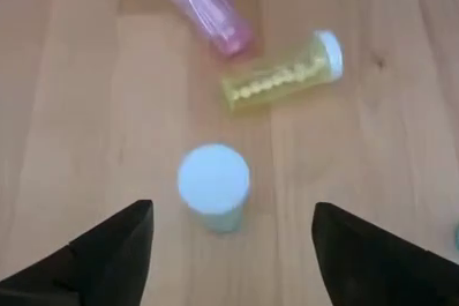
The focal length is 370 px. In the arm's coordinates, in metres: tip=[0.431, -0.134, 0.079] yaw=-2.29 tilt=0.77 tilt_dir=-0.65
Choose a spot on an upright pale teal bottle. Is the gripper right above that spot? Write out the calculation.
Upright pale teal bottle: at (215, 186)
Spot straight below the gripper: (234, 262)
Offset right in the picture ~ -0.006 m
Offset up in the picture ~ 0.017 m
Picture right, in the arm's axes = (cos(yaw), sin(yaw)) = (cos(-2.29), sin(-2.29)) = (-0.659, -0.752)
Picture up, in the arm's axes = (-sin(yaw), cos(yaw)) = (0.752, -0.659)
Move = offset right * picture right + offset up * picture up = -0.006 * (-0.659, -0.752) + 0.017 * (0.752, -0.659) = (0.017, -0.007) m
New position = tip + move = (0.431, -0.134) + (0.017, -0.007) = (0.448, -0.141) m
Length of the move = sqrt(0.017**2 + (-0.007)**2) = 0.018 m
Lined up (within 0.02 m)? 0.018 < 0.02, so yes
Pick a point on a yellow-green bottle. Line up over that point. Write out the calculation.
Yellow-green bottle: at (281, 75)
Spot straight below the gripper: (234, 262)
Offset right in the picture ~ 0.030 m
Offset up in the picture ~ 0.094 m
Picture right, in the arm's axes = (cos(yaw), sin(yaw)) = (cos(-2.29), sin(-2.29)) = (-0.659, -0.752)
Picture up, in the arm's axes = (-sin(yaw), cos(yaw)) = (0.752, -0.659)
Move = offset right * picture right + offset up * picture up = 0.030 * (-0.659, -0.752) + 0.094 * (0.752, -0.659) = (0.051, -0.085) m
New position = tip + move = (0.431, -0.134) + (0.051, -0.085) = (0.482, -0.219) m
Length of the move = sqrt(0.051**2 + (-0.085)**2) = 0.099 m
Lined up before the move (within 0.02 m)? 0.099 >= 0.02, so no
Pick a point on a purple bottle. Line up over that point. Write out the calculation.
Purple bottle: at (205, 6)
Spot straight below the gripper: (234, 262)
Offset right in the picture ~ -0.010 m
Offset up in the picture ~ 0.142 m
Picture right, in the arm's axes = (cos(yaw), sin(yaw)) = (cos(-2.29), sin(-2.29)) = (-0.659, -0.752)
Picture up, in the arm's axes = (-sin(yaw), cos(yaw)) = (0.752, -0.659)
Move = offset right * picture right + offset up * picture up = -0.010 * (-0.659, -0.752) + 0.142 * (0.752, -0.659) = (0.113, -0.086) m
New position = tip + move = (0.431, -0.134) + (0.113, -0.086) = (0.544, -0.220) m
Length of the move = sqrt(0.113**2 + (-0.086)**2) = 0.142 m
Lined up before the move (within 0.02 m)? 0.142 >= 0.02, so no
